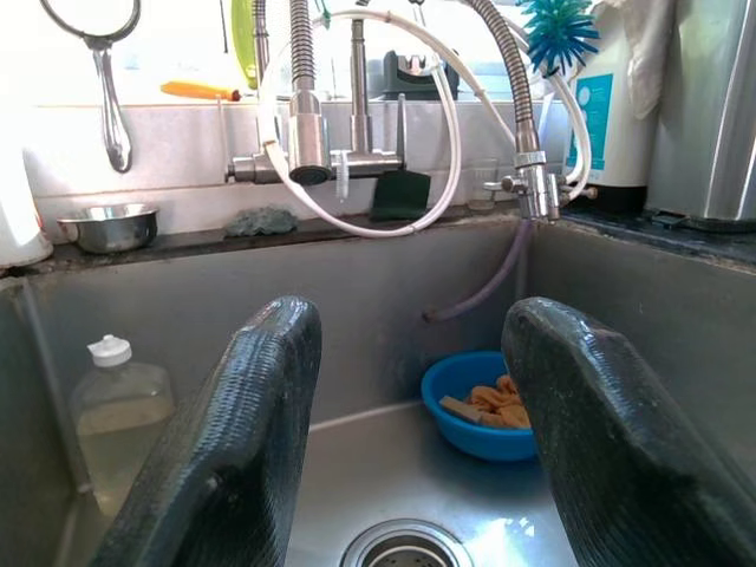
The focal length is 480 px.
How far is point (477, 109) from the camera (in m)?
0.57
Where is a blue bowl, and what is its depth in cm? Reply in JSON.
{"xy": [453, 377], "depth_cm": 56.2}
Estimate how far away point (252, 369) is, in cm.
6.6
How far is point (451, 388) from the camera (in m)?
0.56
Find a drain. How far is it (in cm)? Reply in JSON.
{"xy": [397, 542], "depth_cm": 40.2}
